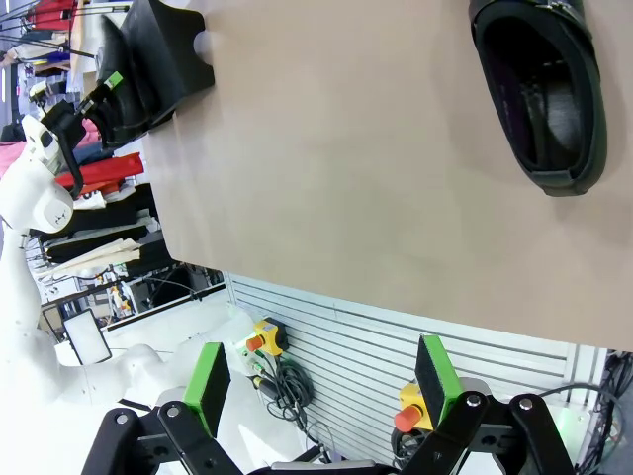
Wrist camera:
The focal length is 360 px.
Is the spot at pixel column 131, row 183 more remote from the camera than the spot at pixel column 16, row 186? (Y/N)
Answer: Y
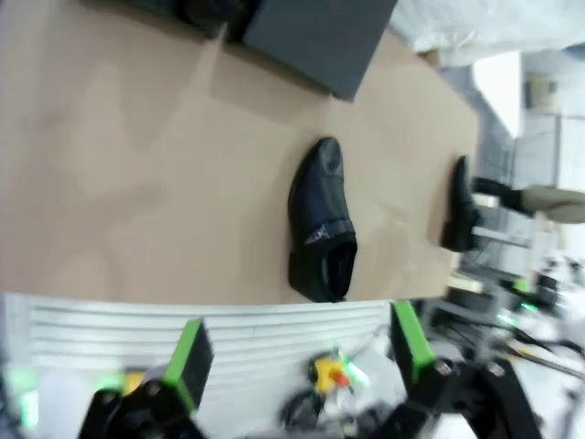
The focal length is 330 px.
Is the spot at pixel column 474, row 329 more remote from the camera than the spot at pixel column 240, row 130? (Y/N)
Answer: Y
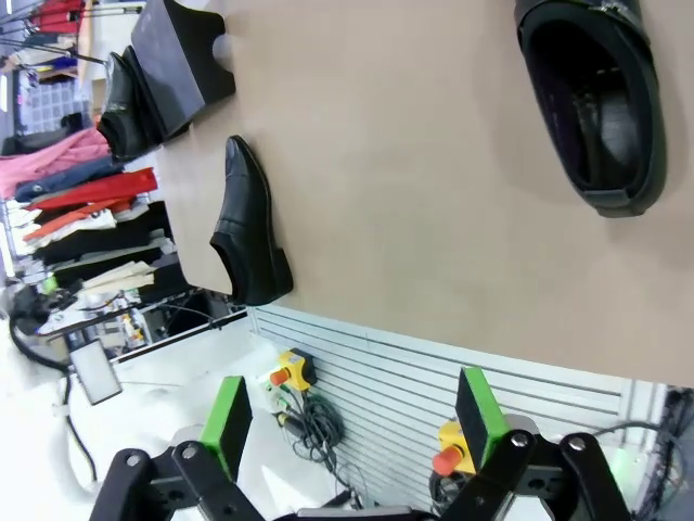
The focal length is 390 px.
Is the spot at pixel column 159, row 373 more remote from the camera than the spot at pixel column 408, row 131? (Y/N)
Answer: Y
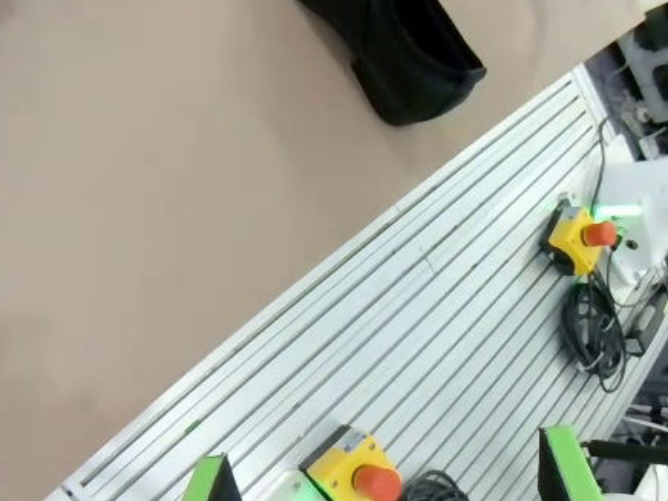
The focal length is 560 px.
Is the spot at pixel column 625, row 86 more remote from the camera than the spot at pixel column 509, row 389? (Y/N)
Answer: Y
